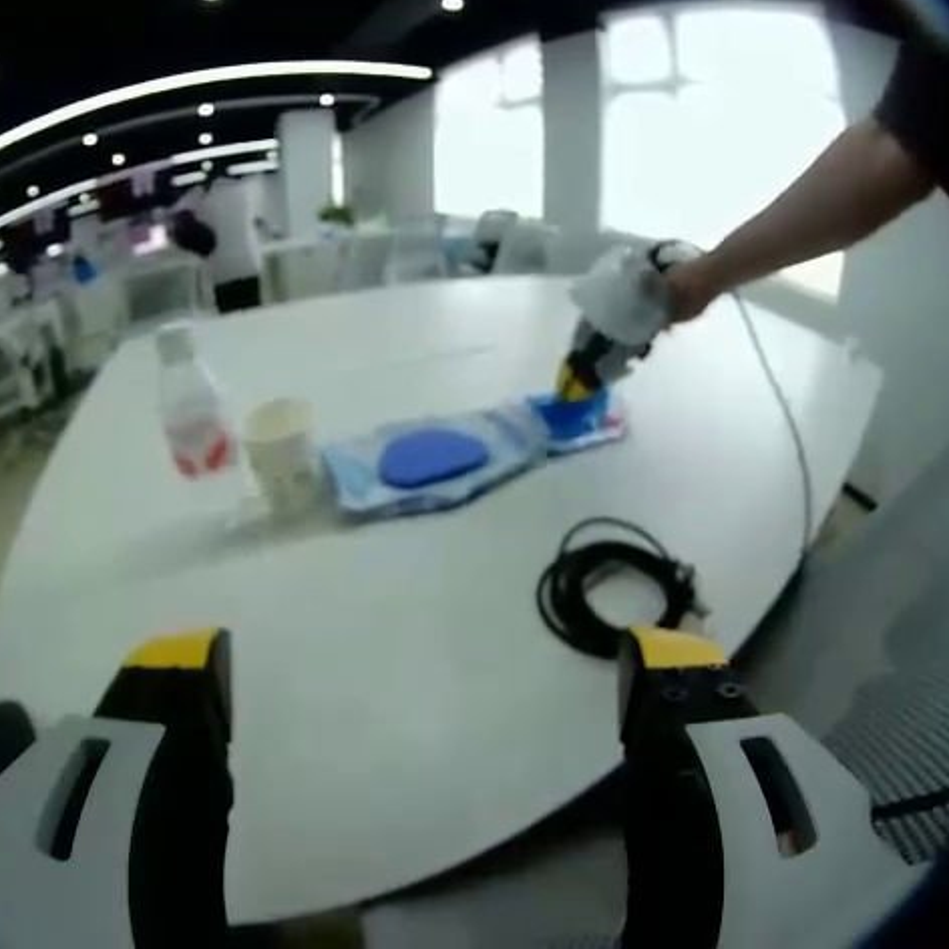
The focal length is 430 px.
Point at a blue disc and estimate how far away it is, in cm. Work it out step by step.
Position in the image: (423, 457)
Endpoints: (379, 468), (483, 442)
Size in the image = sqrt((483 - 379)**2 + (468 - 442)**2) = 107 px
Physical size ~ 11.0 cm
Depth = focal length * physical size / size in the image = 430 * 11.0 / 107 = 44.2 cm
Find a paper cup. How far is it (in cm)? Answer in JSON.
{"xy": [284, 457], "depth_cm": 32.3}
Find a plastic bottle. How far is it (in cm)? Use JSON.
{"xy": [194, 421], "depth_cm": 28.3}
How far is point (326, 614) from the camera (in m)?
0.274
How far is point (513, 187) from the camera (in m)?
3.177
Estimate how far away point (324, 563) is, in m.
0.314
